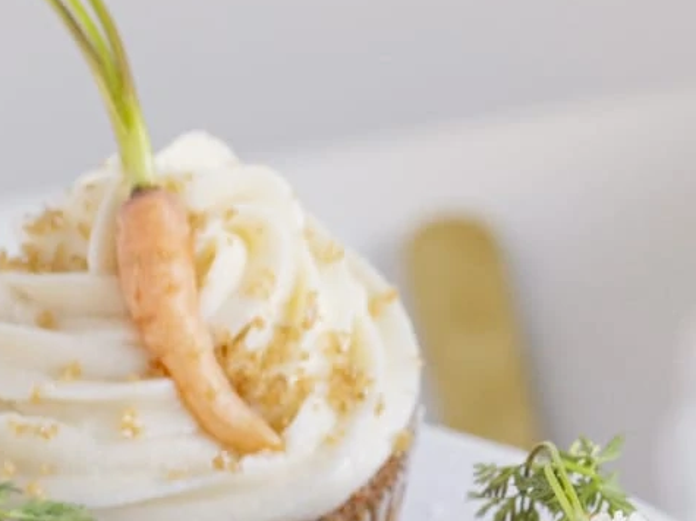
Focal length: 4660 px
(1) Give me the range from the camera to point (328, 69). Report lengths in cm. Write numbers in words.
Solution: One hundred ten centimetres
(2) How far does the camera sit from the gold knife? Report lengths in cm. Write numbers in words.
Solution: Eighty-eight centimetres
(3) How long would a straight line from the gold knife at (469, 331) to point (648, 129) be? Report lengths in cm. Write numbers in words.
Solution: Eight centimetres
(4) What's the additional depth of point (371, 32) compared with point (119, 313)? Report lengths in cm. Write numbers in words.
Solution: Forty-five centimetres
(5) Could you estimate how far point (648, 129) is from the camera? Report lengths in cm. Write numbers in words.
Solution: Ninety-three centimetres
